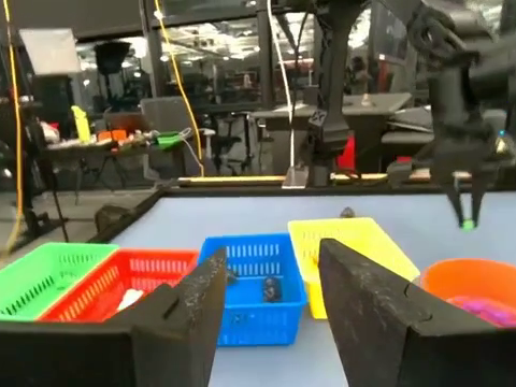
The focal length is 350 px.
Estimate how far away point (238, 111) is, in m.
3.492
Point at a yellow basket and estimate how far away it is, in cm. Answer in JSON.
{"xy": [358, 232], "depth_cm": 47.7}
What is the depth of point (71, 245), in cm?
45.8
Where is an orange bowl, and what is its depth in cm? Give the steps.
Position in the image: (472, 278)
Endpoints: (497, 307), (509, 264)
Size in the image = sqrt((509 - 497)^2 + (307 - 264)^2) = 45 px
Real size ≈ 4.7 cm
Distance from the camera = focal length * real size / size in the image = 350 * 4.7 / 45 = 36.6 cm
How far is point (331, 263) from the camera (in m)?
0.094
